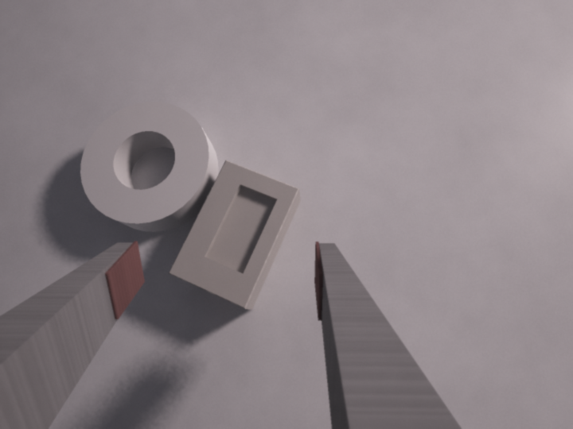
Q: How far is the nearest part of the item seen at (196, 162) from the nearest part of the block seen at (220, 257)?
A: 6 mm
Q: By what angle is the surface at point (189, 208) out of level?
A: 90 deg
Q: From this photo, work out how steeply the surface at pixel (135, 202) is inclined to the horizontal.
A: 0 deg
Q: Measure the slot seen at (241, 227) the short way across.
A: 20 mm
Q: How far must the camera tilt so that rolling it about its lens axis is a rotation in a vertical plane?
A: 74 deg
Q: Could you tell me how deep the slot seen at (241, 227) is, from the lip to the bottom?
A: 3 mm
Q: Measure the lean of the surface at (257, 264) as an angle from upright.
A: 90 deg
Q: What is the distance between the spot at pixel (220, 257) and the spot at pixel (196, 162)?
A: 49 mm
